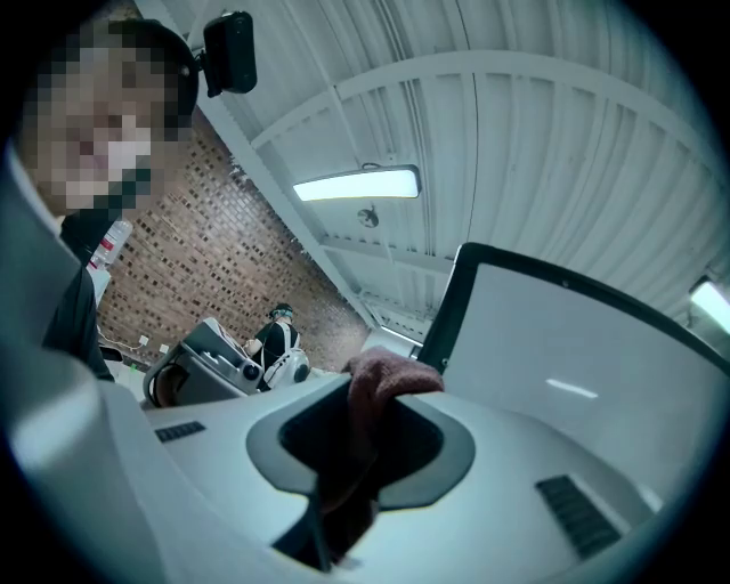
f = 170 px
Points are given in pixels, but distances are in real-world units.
1. How far apart, point to point, are the point at x=289, y=241 and the point at x=497, y=299? Round it.
Close to 2.4 m.
2. How far apart, point to point, are the point at x=332, y=309 and the point at x=203, y=275? Round it.
Close to 2.3 m.
3. How far apart, point to point, are the point at x=218, y=178 and the point at x=444, y=307? Round it.
Close to 2.2 m.
4. Looking at this photo, what's the depth of the point at x=203, y=275? Round it.
1.4 m, roughly.
5. the point at x=218, y=178 further than 0.7 m from cam
True or false?
true
